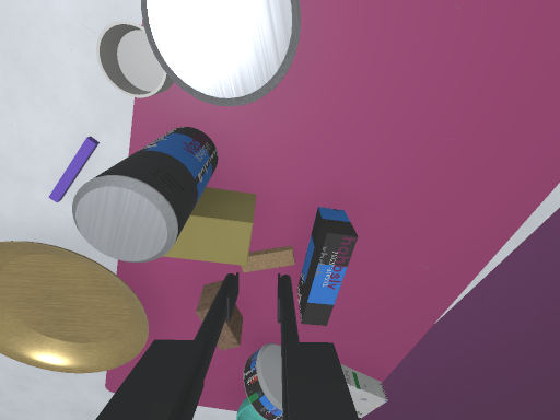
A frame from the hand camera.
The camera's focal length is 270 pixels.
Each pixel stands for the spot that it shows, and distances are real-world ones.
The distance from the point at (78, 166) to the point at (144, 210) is 178 mm.
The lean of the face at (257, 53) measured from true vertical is 90°.
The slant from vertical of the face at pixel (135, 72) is 90°.
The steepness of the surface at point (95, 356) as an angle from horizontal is 32°.
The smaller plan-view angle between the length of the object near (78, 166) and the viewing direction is 48°.
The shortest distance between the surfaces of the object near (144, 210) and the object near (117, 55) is 29 mm.
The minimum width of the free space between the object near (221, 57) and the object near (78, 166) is 128 mm.
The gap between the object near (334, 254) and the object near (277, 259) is 11 mm.
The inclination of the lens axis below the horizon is 62°.
